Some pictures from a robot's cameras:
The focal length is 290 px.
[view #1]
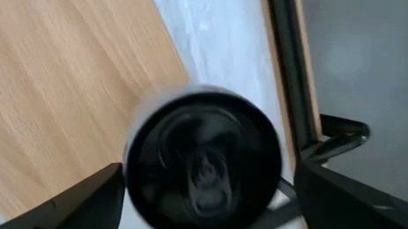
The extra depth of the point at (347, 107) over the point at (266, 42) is 100.3 cm.
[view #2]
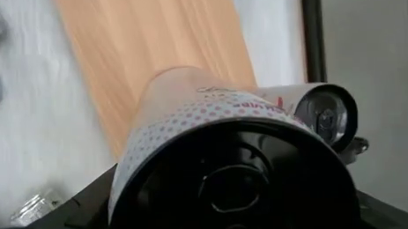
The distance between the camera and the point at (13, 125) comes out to 32.7 cm.
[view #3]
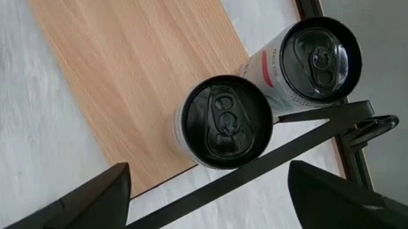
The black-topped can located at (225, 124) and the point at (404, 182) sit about 155.3 cm from each other.
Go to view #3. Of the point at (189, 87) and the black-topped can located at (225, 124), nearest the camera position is the black-topped can located at (225, 124).
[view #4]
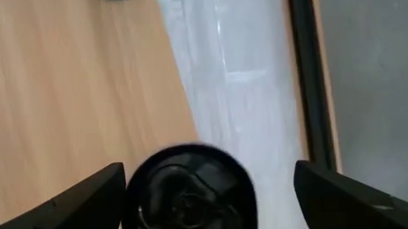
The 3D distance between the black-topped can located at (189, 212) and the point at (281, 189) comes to 23.8 cm.
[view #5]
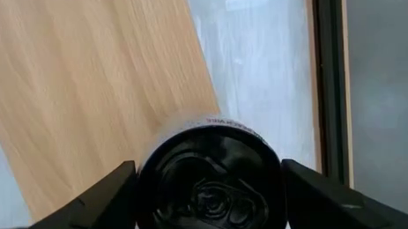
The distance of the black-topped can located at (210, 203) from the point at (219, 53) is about 22.6 cm.
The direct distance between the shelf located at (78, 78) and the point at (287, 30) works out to 21.4 cm.
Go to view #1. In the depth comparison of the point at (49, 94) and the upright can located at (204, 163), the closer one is the upright can located at (204, 163).
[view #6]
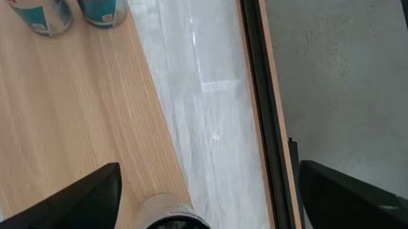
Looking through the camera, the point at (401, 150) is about 141.6 cm away.
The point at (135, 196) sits 30.9 cm from the camera.
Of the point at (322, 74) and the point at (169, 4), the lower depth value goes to the point at (169, 4).
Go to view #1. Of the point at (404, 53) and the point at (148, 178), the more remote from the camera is the point at (404, 53).
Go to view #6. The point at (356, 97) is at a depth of 141.4 cm.
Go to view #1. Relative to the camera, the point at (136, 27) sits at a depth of 23.0 cm.
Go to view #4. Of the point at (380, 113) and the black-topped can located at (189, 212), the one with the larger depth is the point at (380, 113).
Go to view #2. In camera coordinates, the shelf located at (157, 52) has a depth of 33.1 cm.
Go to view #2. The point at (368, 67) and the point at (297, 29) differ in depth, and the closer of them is the point at (297, 29).
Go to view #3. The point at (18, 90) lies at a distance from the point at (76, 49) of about 9.6 cm.
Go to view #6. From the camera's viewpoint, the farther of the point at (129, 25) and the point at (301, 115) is the point at (301, 115).
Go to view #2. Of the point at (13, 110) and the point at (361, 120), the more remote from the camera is the point at (361, 120).
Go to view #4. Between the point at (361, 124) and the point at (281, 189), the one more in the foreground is the point at (281, 189).
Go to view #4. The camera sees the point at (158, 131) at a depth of 26.6 cm.
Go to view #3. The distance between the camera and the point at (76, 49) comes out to 30.1 cm.
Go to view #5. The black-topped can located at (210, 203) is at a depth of 9.7 cm.
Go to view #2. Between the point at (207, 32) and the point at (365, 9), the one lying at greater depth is the point at (365, 9).
